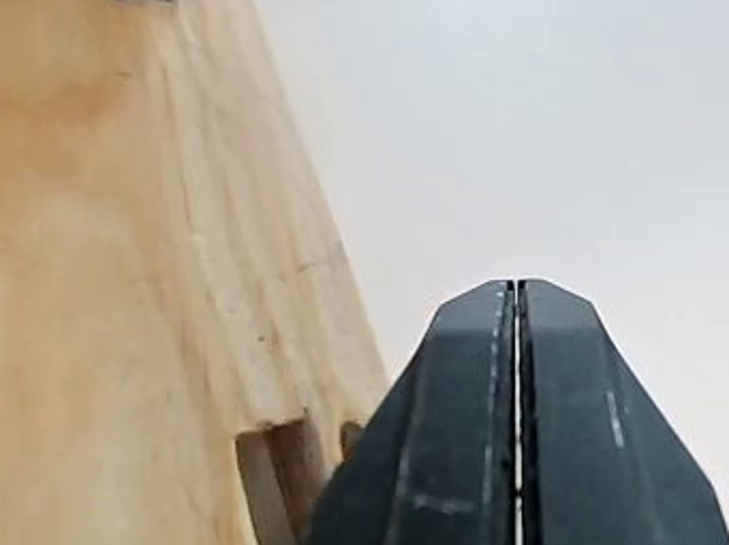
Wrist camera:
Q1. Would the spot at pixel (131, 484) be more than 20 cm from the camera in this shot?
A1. no

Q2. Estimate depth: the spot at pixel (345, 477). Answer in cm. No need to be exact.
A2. 7 cm

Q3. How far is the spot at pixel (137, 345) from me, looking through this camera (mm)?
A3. 148 mm

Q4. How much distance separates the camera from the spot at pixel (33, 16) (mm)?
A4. 175 mm

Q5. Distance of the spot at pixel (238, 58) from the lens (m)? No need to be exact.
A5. 0.18 m

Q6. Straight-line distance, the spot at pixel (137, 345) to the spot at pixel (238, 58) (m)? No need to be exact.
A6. 0.08 m

